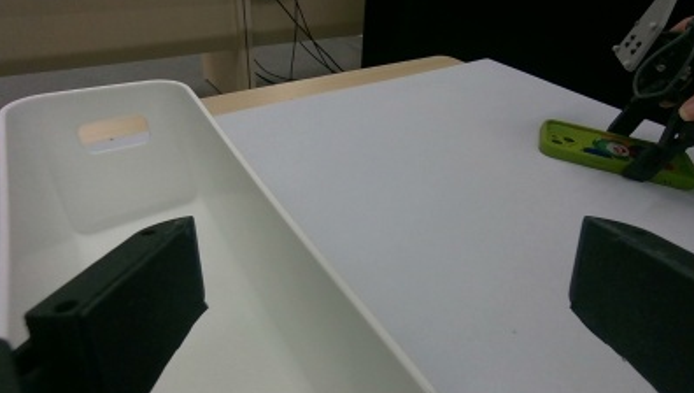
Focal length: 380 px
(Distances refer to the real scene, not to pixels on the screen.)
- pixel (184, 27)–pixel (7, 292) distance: 166.6cm
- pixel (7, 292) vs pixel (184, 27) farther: Pixel (184, 27)
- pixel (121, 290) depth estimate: 6.2cm
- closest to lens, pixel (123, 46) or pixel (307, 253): Pixel (307, 253)
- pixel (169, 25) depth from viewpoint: 149.7cm
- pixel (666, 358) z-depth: 6.8cm
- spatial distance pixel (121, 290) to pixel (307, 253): 8.8cm
